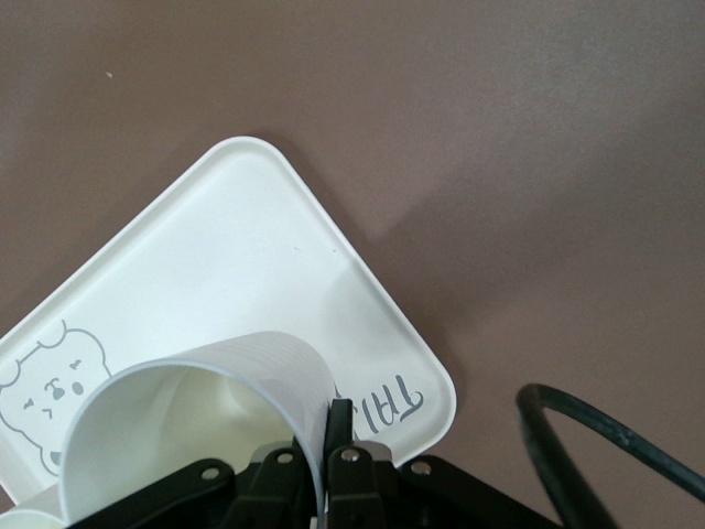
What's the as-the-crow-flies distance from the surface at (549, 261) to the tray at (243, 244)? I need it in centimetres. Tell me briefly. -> Looks like 18.4 cm.
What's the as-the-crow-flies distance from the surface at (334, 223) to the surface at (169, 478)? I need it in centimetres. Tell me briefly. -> Looks like 17.2 cm.
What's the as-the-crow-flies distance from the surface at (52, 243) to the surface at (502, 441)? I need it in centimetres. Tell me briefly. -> Looks like 32.7 cm.
